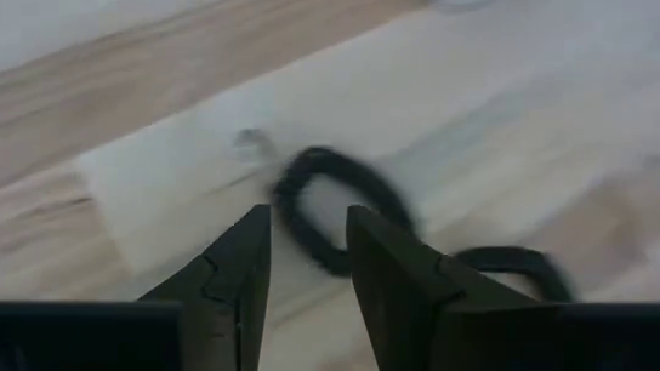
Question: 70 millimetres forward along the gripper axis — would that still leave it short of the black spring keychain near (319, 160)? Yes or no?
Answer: No

